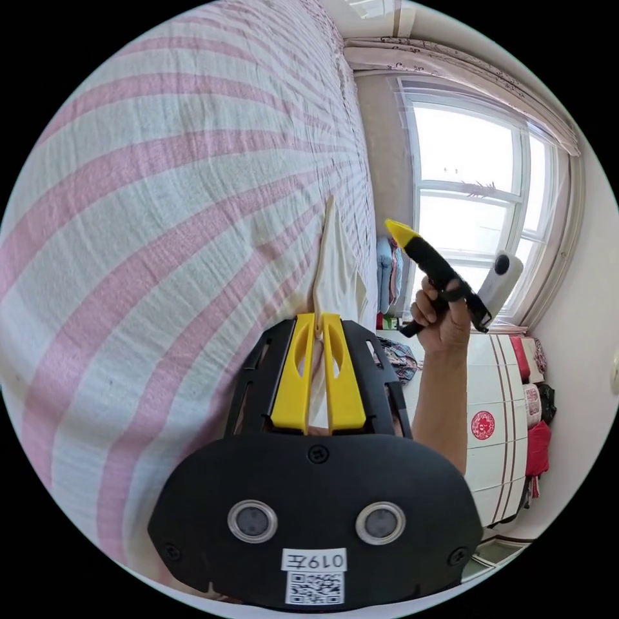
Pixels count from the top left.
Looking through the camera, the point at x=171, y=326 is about 7.6 centimetres away.
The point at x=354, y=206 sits 58.9 centimetres from the camera.
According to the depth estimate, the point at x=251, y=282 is 13.5 centimetres from the camera.
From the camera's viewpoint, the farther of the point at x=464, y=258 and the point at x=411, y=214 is the point at x=464, y=258.
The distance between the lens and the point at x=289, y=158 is 15.8 centimetres.
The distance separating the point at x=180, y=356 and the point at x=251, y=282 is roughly 7.6 centimetres.
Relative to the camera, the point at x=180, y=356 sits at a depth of 8.1 centimetres.
